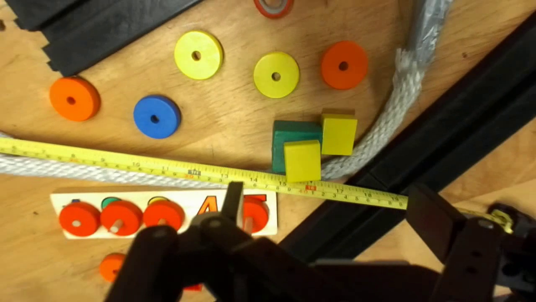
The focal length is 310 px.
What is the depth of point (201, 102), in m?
0.26
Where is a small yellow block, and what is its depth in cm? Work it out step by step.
Pixel: (302, 161)
Opposite edges: (301, 141), (304, 181)
Apparent size = √((304 - 301)² + (181 - 141)²) = 40 px
True size ≈ 3.3 cm
Depth = focal length × true size / apparent size = 310 × 3.3 / 40 = 25.6 cm
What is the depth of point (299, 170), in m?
0.24
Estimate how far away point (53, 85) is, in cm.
24.9
